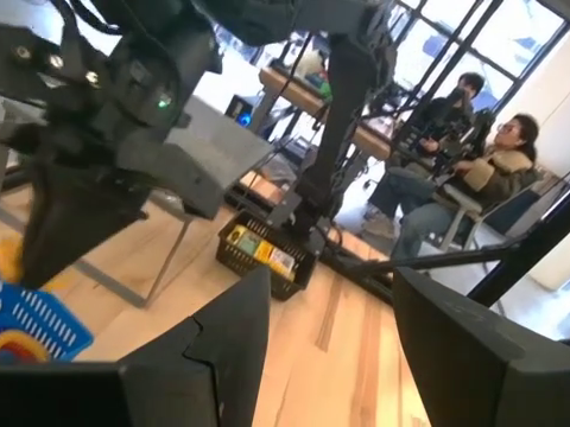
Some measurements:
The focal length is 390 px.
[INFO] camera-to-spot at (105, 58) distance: 22 centimeters
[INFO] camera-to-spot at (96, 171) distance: 22 centimeters
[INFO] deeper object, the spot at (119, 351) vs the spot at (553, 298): the spot at (553, 298)
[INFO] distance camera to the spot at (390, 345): 66 centimeters
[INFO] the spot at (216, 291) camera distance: 56 centimeters
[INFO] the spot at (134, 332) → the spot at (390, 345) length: 42 centimeters
